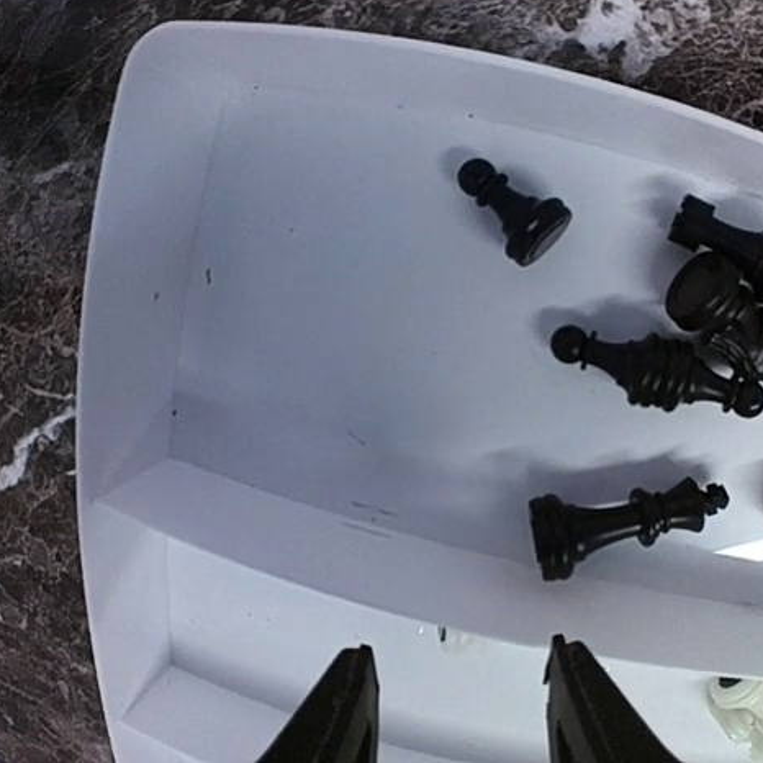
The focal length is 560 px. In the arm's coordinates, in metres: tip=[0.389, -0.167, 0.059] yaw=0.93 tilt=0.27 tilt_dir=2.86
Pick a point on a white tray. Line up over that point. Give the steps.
White tray: pixel (329, 406)
Spot straight below the gripper: (469, 621)
Error right in the picture ≈ -0.034 m
Error up in the picture ≈ 0.039 m
Picture right, in the arm's axes = (cos(yaw), sin(yaw)) = (cos(0.93), sin(0.93)) = (0.598, 0.802)
Picture up, in the arm's axes = (-sin(yaw), cos(yaw)) = (-0.802, 0.598)
Move = error right * picture right + error up * picture up = -0.034 * (0.598, 0.802) + 0.039 * (-0.802, 0.598) = (-0.052, -0.004) m
New position = tip + move = (0.389, -0.167) + (-0.052, -0.004) = (0.337, -0.171) m
Distance to move = sqrt((-0.052)^2 + (-0.004)^2) = 0.052 m
Lined up to begin with (within 0.02 m)? 0.052 >= 0.02, so no
